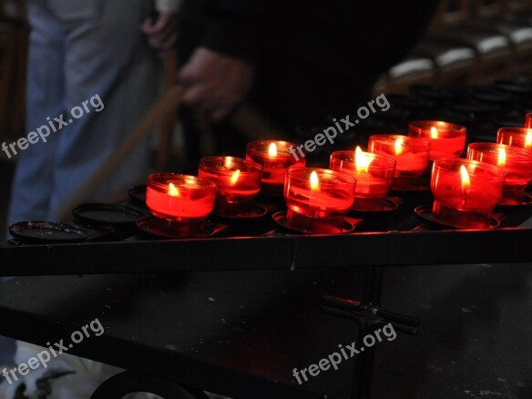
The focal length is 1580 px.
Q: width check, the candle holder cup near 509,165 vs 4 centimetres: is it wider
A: yes
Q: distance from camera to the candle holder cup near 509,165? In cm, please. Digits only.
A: 138
